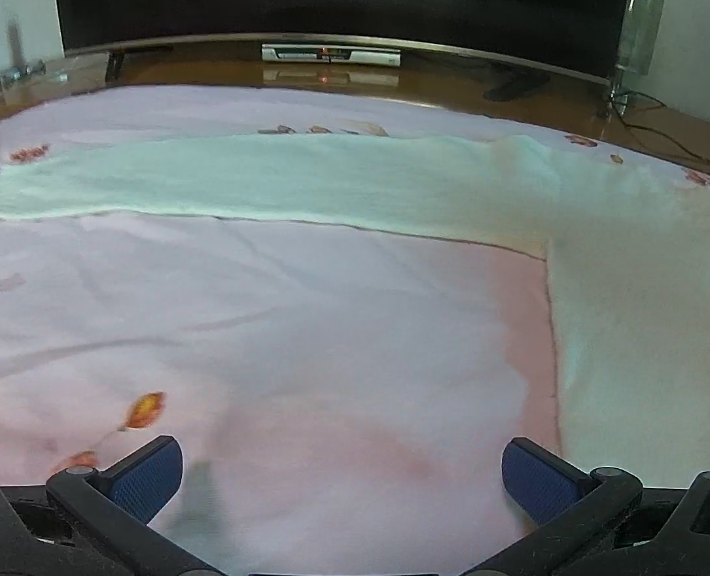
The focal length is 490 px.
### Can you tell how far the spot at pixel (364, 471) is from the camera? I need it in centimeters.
16.0 cm

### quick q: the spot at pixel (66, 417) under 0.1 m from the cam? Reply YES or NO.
NO

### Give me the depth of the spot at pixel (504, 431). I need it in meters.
0.174 m

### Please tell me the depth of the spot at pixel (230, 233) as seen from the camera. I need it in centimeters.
26.7 cm

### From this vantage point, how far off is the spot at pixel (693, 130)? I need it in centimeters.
83.2 cm

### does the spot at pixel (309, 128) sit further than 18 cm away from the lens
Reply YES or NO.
YES

